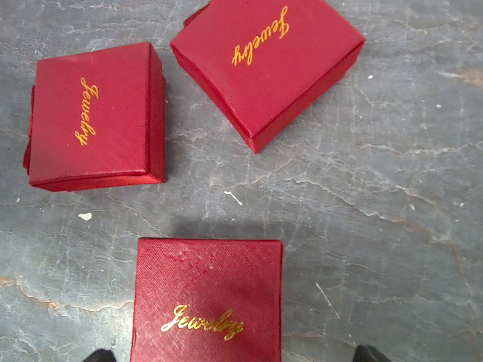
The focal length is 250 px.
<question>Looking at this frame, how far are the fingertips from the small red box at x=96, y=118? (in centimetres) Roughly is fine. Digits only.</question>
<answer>16</answer>
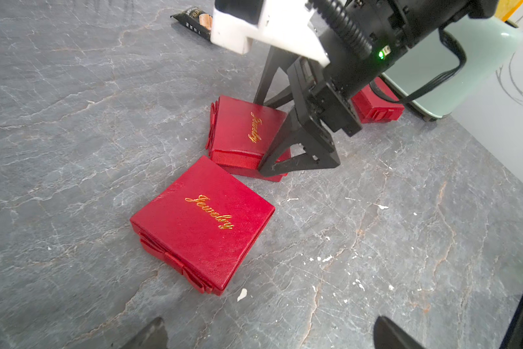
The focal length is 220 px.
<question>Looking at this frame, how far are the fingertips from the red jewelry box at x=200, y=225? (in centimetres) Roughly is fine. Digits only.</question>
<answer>10</answer>
